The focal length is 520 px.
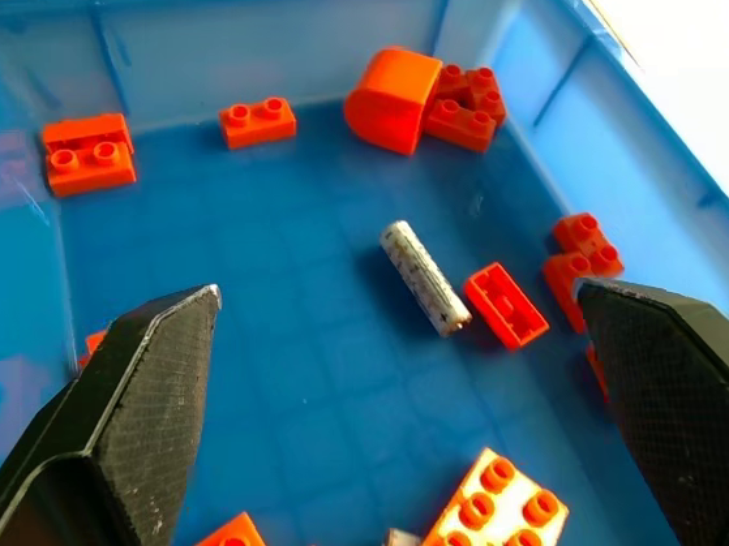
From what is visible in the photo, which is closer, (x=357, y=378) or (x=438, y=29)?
(x=357, y=378)

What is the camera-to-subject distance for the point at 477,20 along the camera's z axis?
0.232 m

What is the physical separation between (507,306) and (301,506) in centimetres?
9.6

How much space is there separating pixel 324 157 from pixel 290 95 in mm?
34

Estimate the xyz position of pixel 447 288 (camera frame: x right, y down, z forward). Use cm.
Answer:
(2.9, 0.5, 18.2)

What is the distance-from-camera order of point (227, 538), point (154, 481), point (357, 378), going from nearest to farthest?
point (154, 481)
point (227, 538)
point (357, 378)

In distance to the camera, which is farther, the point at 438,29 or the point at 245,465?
the point at 438,29

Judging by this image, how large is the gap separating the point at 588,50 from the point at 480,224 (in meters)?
0.077

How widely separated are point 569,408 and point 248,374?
10.8 cm

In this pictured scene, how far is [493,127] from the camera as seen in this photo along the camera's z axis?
0.751ft

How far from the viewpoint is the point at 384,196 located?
21.1cm

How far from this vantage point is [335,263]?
19.1cm

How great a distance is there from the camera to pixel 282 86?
0.221 meters

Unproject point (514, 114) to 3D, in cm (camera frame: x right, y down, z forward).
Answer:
(6.8, -7.2, 23.6)

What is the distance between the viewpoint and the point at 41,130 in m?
0.189

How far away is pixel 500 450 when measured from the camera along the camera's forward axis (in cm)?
16.6

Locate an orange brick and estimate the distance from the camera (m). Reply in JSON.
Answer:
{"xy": [506, 304], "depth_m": 0.184}

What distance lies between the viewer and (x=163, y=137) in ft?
0.689
